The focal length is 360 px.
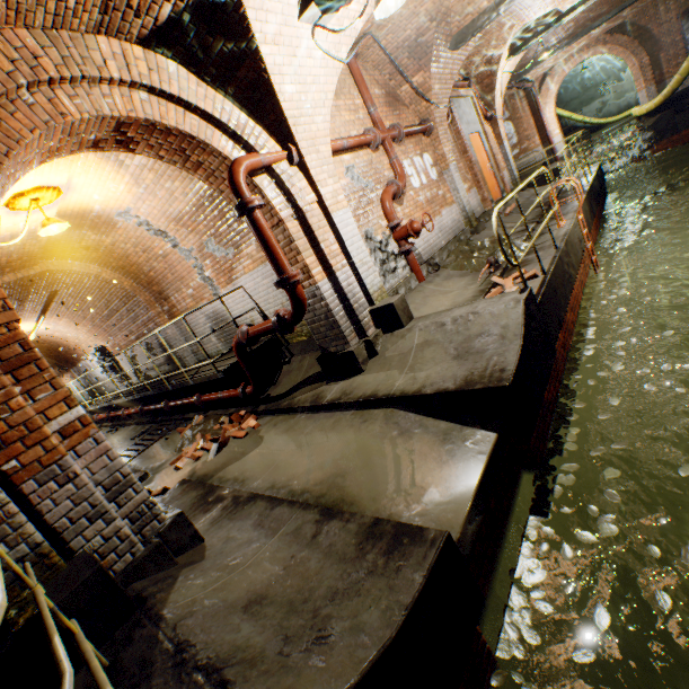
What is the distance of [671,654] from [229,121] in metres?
8.73

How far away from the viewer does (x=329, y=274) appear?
5.42 meters

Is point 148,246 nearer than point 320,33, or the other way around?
point 320,33

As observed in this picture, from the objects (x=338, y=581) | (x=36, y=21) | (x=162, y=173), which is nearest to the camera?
(x=338, y=581)

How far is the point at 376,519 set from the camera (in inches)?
108

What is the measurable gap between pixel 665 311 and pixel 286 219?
41.7 ft

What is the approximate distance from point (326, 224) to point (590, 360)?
17.2 feet

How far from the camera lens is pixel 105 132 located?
383cm

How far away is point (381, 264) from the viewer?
21.0 ft

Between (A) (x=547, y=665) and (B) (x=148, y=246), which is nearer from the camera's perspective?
(A) (x=547, y=665)

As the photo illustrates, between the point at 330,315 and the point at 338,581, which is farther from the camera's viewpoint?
the point at 330,315

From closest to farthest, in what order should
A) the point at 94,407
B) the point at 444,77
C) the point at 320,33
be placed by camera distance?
the point at 320,33 → the point at 444,77 → the point at 94,407

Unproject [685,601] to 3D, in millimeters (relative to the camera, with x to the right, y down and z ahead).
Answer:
(4748, 3581, 5096)

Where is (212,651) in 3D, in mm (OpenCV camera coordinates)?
(-709, 1647, 1955)

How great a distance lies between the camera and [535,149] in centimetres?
1971

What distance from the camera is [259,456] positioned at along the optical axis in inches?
199

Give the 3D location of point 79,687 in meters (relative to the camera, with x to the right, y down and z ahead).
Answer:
(-1.63, 2.10, 2.23)

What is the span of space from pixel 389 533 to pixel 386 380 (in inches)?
99.4

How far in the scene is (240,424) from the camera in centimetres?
662

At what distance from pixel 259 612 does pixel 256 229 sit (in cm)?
381

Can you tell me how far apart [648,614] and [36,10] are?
31.9ft

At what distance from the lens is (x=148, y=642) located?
2.22 meters

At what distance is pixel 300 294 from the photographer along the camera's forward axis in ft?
15.3
